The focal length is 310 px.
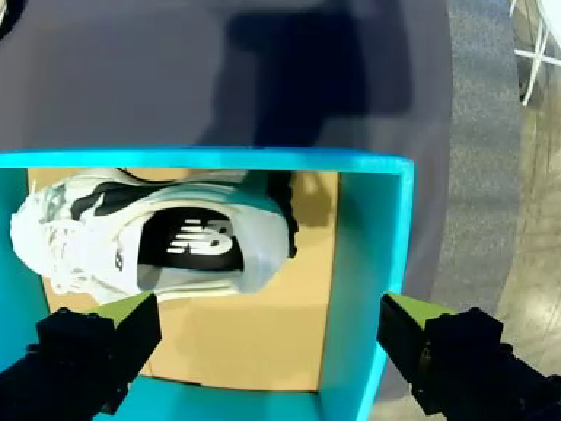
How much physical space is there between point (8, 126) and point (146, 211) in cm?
28.1

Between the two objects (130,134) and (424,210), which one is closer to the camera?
(130,134)

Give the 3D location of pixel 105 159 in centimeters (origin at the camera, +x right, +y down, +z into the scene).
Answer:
(-9.2, -2.5, 14.3)

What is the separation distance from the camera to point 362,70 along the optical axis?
0.267 meters

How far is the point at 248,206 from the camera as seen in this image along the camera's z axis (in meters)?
0.188

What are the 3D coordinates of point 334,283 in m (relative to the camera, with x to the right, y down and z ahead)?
(0.053, 0.073, 0.297)

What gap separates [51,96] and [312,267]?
342mm

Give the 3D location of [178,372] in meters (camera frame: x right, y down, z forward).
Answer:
(-0.123, 0.203, 0.329)

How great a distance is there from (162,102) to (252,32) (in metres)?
0.110

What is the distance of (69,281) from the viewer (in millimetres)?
192

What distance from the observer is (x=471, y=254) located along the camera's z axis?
1.037 feet

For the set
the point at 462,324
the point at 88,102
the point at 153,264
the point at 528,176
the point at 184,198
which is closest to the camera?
the point at 462,324

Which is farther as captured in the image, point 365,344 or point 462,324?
point 365,344

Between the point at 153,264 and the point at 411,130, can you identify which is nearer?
the point at 153,264

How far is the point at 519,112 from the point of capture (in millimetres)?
283

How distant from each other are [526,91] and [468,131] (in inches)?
47.48

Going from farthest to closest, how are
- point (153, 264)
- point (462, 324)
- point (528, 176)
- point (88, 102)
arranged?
1. point (528, 176)
2. point (88, 102)
3. point (153, 264)
4. point (462, 324)

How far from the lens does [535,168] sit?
1086mm

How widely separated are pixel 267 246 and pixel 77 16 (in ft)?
1.071

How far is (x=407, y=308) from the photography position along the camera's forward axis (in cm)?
9.4

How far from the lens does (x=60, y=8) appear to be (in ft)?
0.766

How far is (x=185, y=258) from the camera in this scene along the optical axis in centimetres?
24.4

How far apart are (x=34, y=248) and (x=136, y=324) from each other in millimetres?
217
